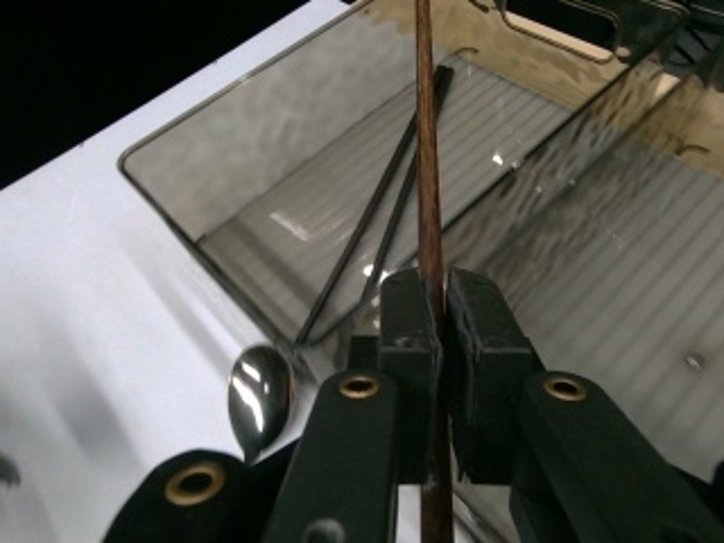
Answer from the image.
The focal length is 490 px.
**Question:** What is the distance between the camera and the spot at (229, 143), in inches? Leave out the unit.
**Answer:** 11.3

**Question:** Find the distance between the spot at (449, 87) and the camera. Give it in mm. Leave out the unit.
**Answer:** 350

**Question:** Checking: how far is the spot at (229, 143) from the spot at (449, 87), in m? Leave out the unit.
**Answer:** 0.163

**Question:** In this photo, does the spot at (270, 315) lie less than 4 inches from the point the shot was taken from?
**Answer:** no

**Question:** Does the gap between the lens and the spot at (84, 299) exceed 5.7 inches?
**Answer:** yes

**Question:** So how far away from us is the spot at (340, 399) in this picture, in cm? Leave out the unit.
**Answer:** 6.6

